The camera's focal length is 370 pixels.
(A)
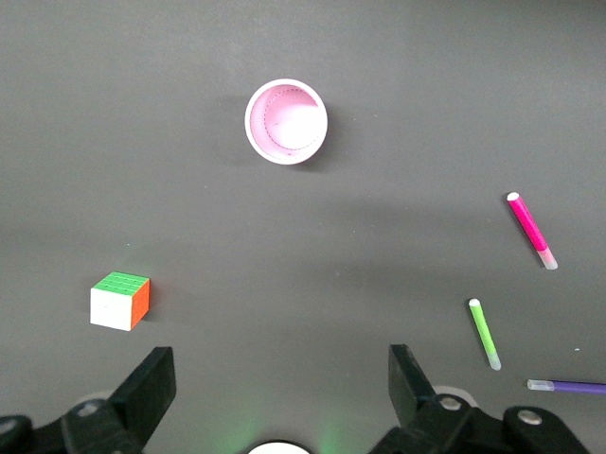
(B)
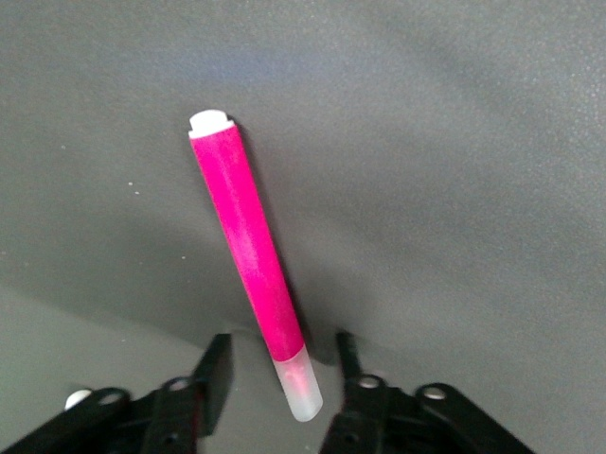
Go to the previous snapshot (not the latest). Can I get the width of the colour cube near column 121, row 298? 0.088 metres.
